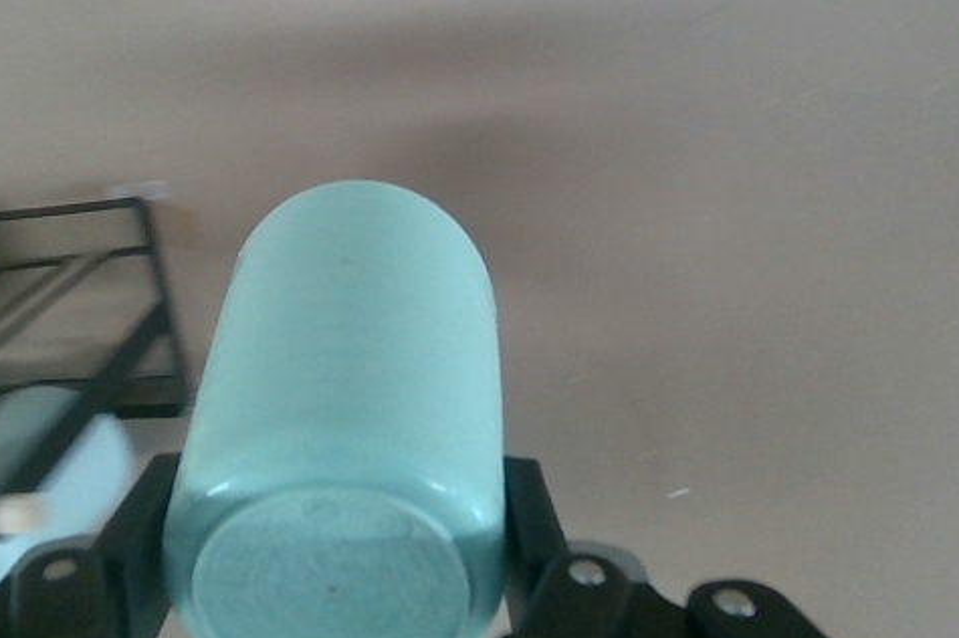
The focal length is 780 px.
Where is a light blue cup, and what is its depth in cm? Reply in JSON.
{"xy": [338, 521], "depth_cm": 11.7}
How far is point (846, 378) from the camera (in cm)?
43.4
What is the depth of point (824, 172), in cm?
39.5
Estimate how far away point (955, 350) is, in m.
0.423
